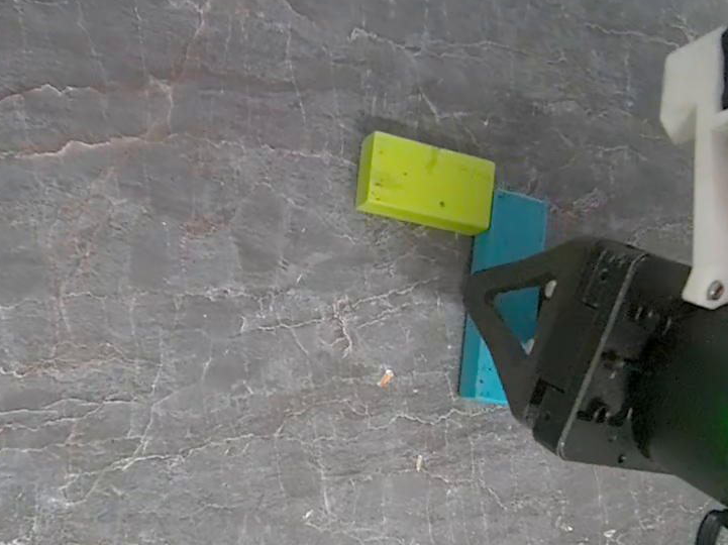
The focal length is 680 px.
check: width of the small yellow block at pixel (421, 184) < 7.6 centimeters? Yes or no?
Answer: yes
